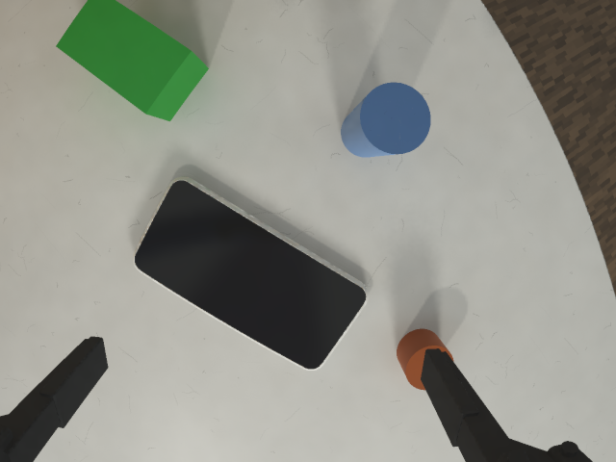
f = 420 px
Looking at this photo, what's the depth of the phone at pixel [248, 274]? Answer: 25.4 centimetres
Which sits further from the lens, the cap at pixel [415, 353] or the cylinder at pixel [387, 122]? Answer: The cap
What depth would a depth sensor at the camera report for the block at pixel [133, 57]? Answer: 19.8 centimetres
